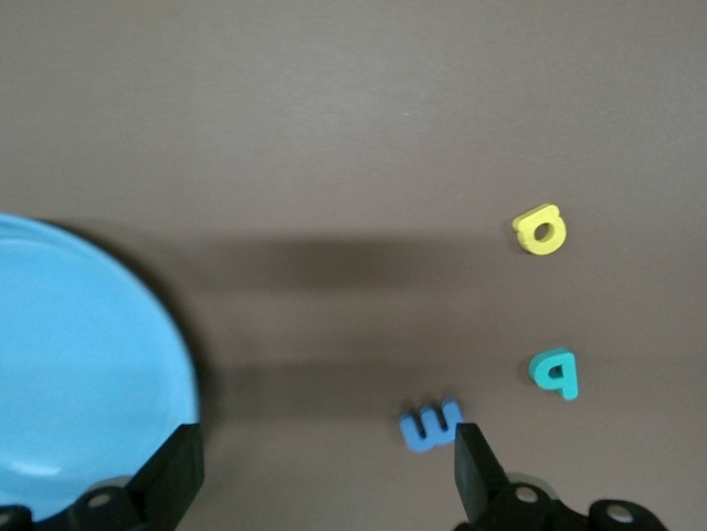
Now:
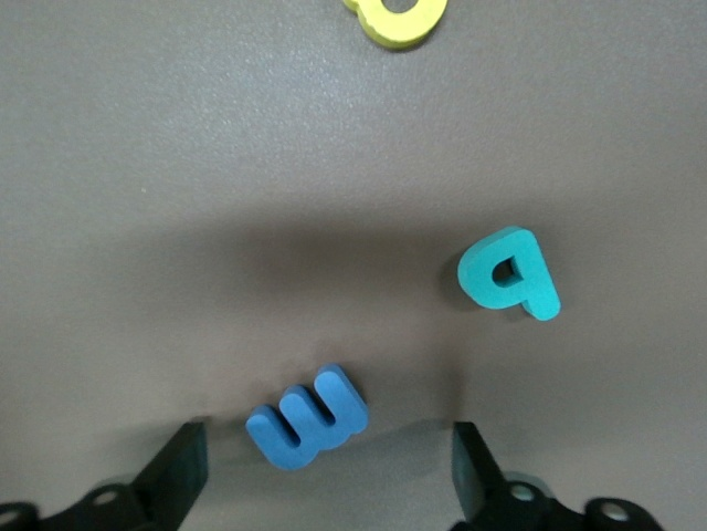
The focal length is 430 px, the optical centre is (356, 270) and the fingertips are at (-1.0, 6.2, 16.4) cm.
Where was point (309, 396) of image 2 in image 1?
[437, 414]
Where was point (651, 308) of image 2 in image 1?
[622, 404]
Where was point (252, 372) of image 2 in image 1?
[405, 393]
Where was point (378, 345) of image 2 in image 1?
[478, 393]
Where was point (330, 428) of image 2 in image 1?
[444, 433]
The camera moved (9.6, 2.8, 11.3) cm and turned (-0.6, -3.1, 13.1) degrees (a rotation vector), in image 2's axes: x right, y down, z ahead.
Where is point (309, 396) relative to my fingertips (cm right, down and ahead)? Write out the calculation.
In image 1: (437, 414)
Lens distortion: small
With the camera's turn undone = (437, 414) rotated by (0.6, 3.1, -13.1) degrees = (491, 386)
Parallax in x = 491 − 309 = 182 px
Pixels from centre = 491 − 356 = 135 px
Depth = (focal length × move right − pixels from centre × move ahead) ÷ parallax = (430 × 9.6 − 135 × 11.3) ÷ 182 = (4128 − 1525.5) ÷ 182 = 2602.5 ÷ 182 = 14.3 cm
Right of the camera = (x − centre x) × depth ÷ focal length = (309 − 356) × 14.3 ÷ 430 = -1.6 cm
Down from the camera = (y − centre y) × depth ÷ focal length = (396 − 270) × 14.3 ÷ 430 = 4.2 cm
Offset = (right, down, depth) − fingertips = (-1.6, 4.2, 14.3) − (-1.0, 6.2, 16.4) = (-0.6, -2.0, -2.1) cm
Between the fingers? no
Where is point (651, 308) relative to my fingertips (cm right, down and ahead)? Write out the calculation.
In image 1: (622, 404)
Lens distortion: small, but the shift is too small to rely on once the turn is undone
Depth by eye ≈ 14.5 cm
Right of the camera ≈ 10.1 cm
Down from the camera ≈ 1.3 cm
Offset = (right, down, depth) − fingertips = (10.1, 1.3, 14.5) − (-1.0, 6.2, 16.4) = (11.1, -4.9, -1.9) cm
Between the fingers? no
